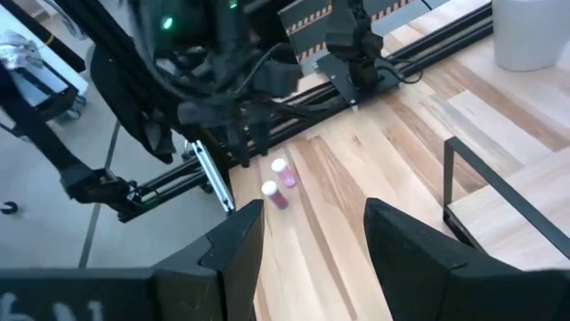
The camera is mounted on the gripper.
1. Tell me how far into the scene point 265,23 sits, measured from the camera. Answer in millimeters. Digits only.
847
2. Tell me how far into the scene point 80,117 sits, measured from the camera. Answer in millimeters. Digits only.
3163
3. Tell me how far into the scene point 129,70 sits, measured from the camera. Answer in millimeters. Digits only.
451
